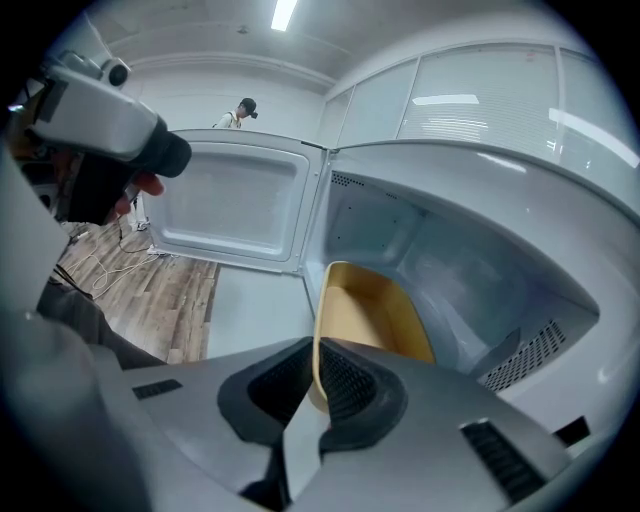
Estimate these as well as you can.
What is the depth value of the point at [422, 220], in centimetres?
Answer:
About 32.0 centimetres.
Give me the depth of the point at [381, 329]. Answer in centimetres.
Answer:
About 16.6 centimetres.
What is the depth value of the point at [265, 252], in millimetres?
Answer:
About 282 millimetres.
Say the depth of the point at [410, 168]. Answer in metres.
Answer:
About 0.083 metres.
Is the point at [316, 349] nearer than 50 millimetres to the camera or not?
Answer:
No.
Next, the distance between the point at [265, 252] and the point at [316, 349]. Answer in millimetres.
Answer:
About 222 millimetres.
